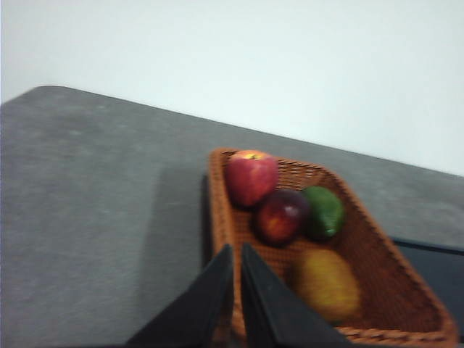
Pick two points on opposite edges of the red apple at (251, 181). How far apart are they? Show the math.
Physical size ≈ 7.3 cm
Endpoints: (251, 150), (251, 206)
Size in pixels = 206 - 150 = 56 px
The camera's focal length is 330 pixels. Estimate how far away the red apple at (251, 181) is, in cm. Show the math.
Depth = focal length × physical size / size in pixels = 330 × 7.3 / 56 = 43.0 cm
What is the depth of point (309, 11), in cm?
64.5
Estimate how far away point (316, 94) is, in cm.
73.1
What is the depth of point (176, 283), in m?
0.30
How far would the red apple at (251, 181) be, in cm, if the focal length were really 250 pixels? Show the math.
Depth = focal length × physical size / size in pixels = 250 × 7.3 / 56 = 32.6 cm
